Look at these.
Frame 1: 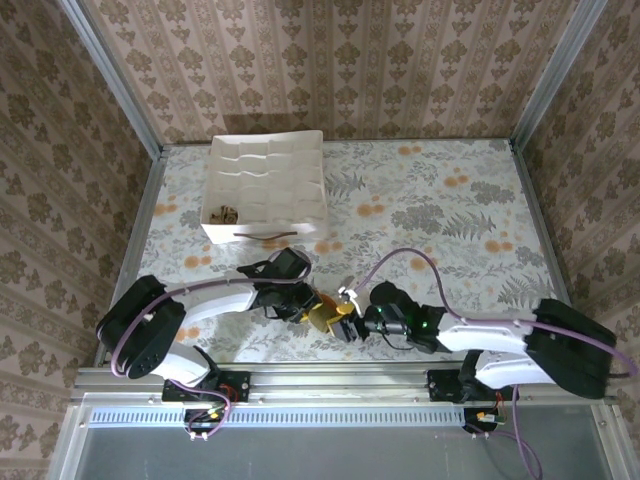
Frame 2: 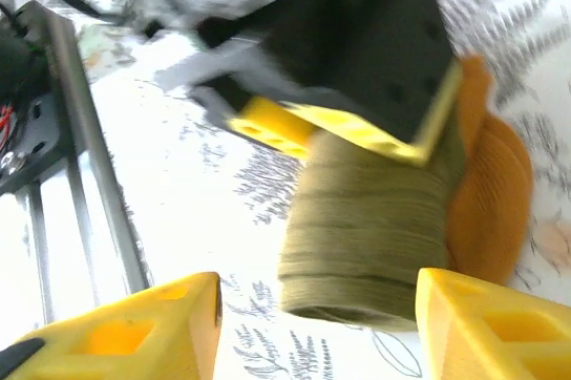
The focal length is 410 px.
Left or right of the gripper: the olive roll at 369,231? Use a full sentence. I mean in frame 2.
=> To center on the olive roll at 369,231, the arm must translate right.
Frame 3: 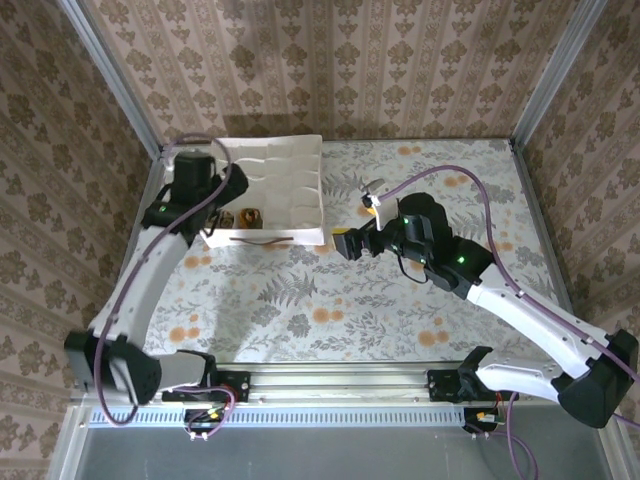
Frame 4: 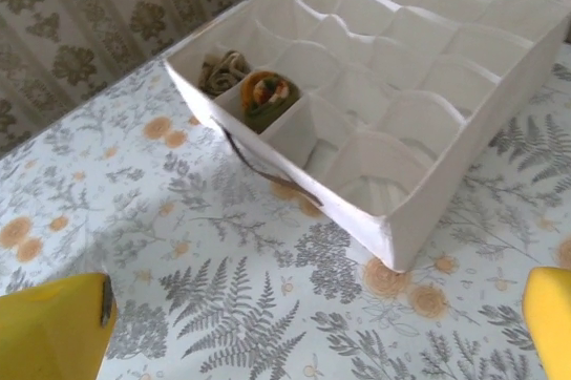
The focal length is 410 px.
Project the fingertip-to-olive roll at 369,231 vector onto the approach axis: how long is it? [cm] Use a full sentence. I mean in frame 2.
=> Along the tool axis, the olive roll at 369,231 sits beyond the tool tip by 3.1 centimetres.
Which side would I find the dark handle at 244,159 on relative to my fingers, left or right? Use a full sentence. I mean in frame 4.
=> Aligning the TCP with the dark handle at 244,159 requires a shift to the left.
